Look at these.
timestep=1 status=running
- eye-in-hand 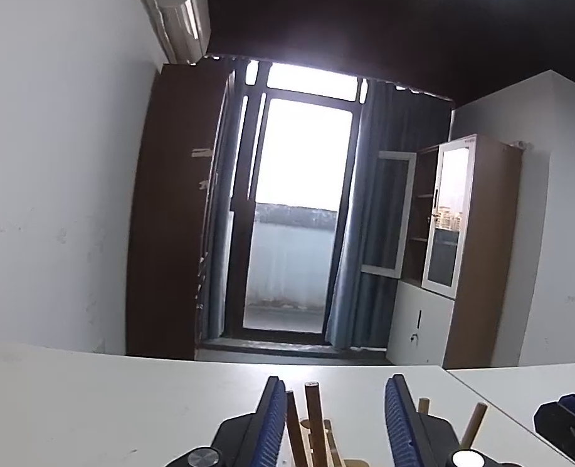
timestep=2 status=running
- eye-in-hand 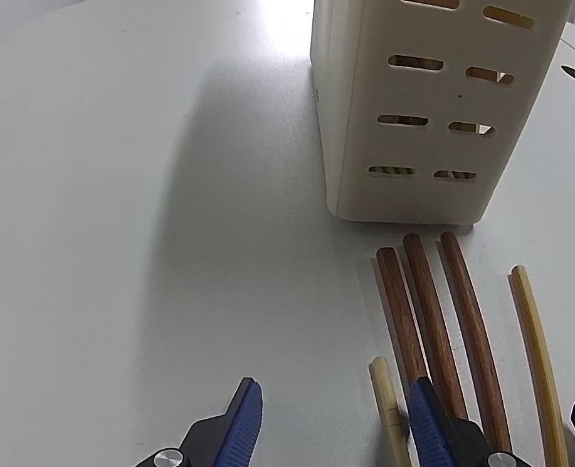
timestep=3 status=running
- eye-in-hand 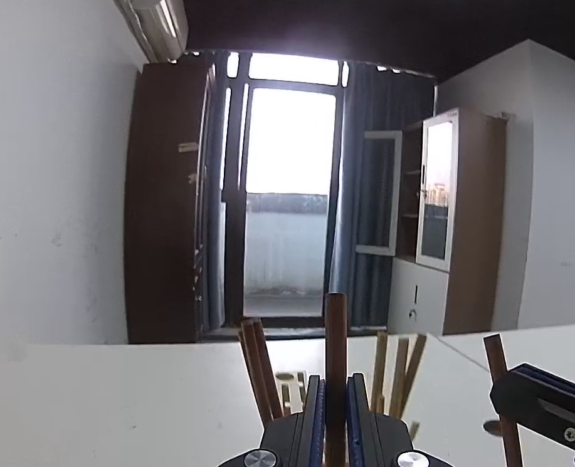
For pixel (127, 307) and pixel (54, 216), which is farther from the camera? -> Pixel (127, 307).
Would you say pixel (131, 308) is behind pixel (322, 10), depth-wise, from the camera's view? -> No.
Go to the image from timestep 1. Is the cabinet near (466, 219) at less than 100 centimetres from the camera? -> No.
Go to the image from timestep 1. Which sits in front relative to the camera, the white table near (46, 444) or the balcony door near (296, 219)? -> The white table.
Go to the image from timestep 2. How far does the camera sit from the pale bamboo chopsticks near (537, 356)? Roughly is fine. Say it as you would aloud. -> Twelve centimetres.
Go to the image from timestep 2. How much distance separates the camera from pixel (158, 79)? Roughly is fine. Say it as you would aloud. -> Twenty-seven centimetres.
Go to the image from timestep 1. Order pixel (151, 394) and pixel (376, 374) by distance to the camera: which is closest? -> Pixel (151, 394).
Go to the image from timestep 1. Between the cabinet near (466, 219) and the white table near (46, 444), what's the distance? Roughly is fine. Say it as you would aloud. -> Two hundred thirty-one centimetres.
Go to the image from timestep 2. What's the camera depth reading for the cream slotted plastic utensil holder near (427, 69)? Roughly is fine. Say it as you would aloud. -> Eleven centimetres.
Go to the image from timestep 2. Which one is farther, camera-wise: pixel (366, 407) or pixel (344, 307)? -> Pixel (344, 307).
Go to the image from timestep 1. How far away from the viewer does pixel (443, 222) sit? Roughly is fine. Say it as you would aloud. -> Two hundred forty-two centimetres.
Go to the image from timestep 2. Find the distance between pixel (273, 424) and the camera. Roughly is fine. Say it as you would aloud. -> Eleven centimetres.
